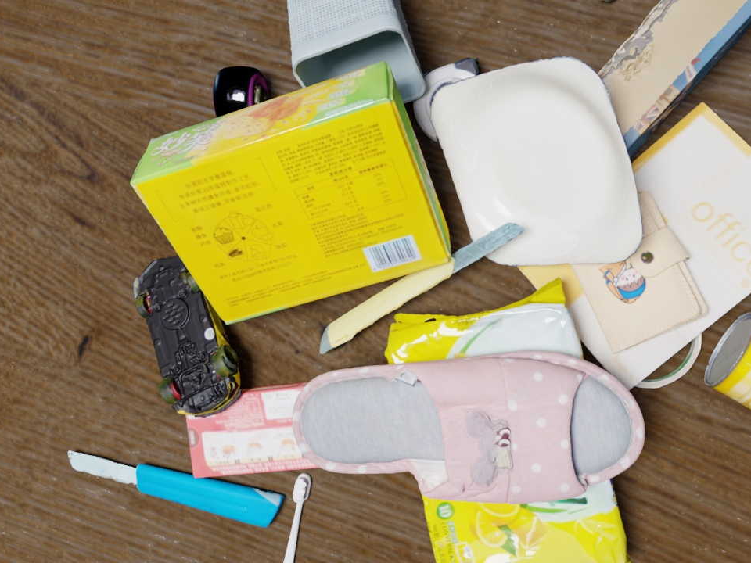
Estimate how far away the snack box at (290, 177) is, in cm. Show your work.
Edges: (169, 242), (424, 157)
Real size ≈ 21.8 cm
Size in the image = √((424 - 169)² + (242 - 157)²) = 269 px
Focal length ≈ 720 px
Distance from the camera = focal length · real size / size in the image = 720 · 21.8 / 269 = 58.3 cm
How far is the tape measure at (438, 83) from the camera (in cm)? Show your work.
Edges: (473, 58), (426, 135)
Real size ≈ 7.8 cm
Size in the image = √((473 - 426)² + (135 - 58)²) = 90 px
Distance from the camera = focal length · real size / size in the image = 720 · 7.8 / 90 = 62.4 cm
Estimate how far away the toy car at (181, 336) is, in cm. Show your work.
Edges: (166, 258), (210, 415)
Real size ≈ 14.9 cm
Size in the image = √((210 - 166)² + (415 - 258)²) = 163 px
Distance from the camera = focal length · real size / size in the image = 720 · 14.9 / 163 = 65.8 cm
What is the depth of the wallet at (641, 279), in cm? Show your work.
Edges: (639, 191), (698, 318)
Real size ≈ 11.4 cm
Size in the image = √((698 - 639)² + (318 - 191)²) = 140 px
Distance from the camera = focal length · real size / size in the image = 720 · 11.4 / 140 = 58.6 cm
